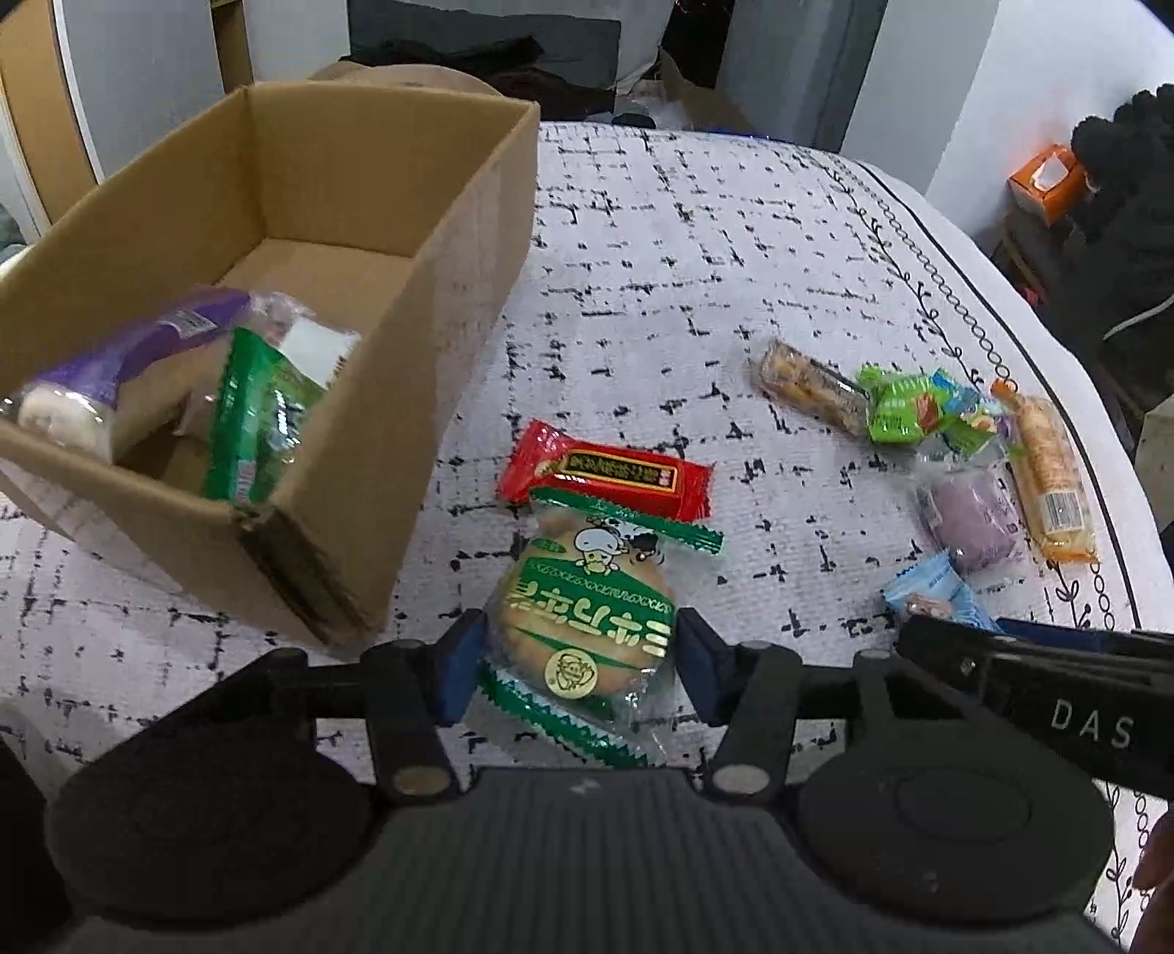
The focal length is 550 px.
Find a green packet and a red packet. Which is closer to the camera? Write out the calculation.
Green packet: at (587, 624), depth ≈ 13.6 cm
Red packet: at (608, 470), depth ≈ 18.4 cm
Comparison: 13.6 < 18.4
Closer: green packet
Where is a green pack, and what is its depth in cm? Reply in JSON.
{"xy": [257, 418], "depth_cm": 11.7}
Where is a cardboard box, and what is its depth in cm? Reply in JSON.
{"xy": [469, 219], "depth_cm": 13.9}
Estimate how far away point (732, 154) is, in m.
0.347
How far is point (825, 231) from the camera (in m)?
0.309
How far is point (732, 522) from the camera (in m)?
0.187
